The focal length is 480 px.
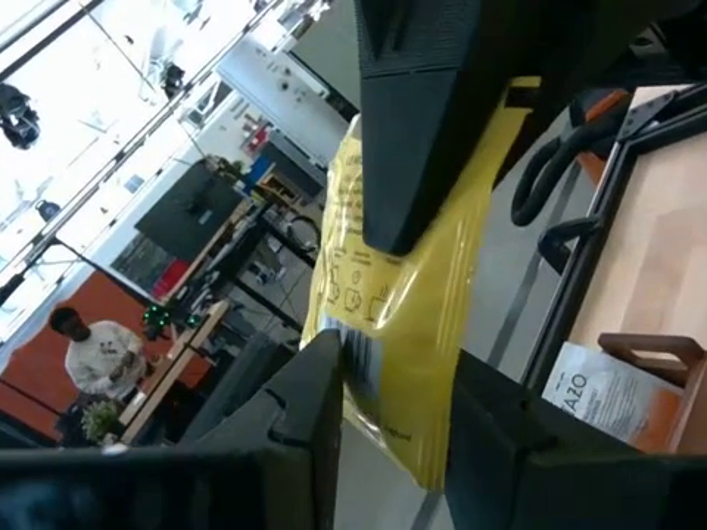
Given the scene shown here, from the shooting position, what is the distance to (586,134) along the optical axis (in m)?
1.504

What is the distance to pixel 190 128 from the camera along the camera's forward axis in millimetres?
4370

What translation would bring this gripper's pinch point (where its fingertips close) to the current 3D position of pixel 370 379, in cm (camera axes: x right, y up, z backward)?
(-0.4, -0.3, 1.4)

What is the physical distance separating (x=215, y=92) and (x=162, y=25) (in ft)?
2.293

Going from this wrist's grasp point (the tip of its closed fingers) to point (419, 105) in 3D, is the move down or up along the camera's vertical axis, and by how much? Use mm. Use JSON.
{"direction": "up", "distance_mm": 48}

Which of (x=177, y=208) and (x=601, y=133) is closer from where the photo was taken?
(x=601, y=133)

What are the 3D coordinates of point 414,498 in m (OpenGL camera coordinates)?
(0.224, -0.860, -1.746)

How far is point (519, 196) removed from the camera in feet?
6.290

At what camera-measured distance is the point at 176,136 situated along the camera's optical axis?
170.07 inches

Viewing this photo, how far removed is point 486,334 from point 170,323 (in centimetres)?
206.8

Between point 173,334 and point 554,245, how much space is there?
9.663 feet

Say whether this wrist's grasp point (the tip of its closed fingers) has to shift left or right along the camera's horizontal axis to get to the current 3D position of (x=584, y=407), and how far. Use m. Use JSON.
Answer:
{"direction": "right", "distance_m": 0.160}

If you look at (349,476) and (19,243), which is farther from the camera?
(19,243)

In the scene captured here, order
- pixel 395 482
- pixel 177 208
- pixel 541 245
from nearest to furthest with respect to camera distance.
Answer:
pixel 541 245 → pixel 395 482 → pixel 177 208

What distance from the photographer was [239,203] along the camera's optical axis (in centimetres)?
332.1

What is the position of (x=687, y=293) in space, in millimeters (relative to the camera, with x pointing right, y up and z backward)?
(286, -25, -411)

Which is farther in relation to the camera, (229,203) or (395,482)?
(229,203)

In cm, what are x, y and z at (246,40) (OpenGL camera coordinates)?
(-101.1, 212.3, -448.3)

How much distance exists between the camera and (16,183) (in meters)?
3.832

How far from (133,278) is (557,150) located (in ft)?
9.968

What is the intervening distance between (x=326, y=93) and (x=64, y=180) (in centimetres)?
253.5

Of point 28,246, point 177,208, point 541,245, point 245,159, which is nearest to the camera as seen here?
point 541,245

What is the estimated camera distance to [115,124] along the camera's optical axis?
13.573 ft

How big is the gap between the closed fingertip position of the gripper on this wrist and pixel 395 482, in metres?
1.988

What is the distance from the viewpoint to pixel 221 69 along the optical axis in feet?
14.363

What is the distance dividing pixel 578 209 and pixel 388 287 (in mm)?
2235

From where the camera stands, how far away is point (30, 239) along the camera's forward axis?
12.642 feet
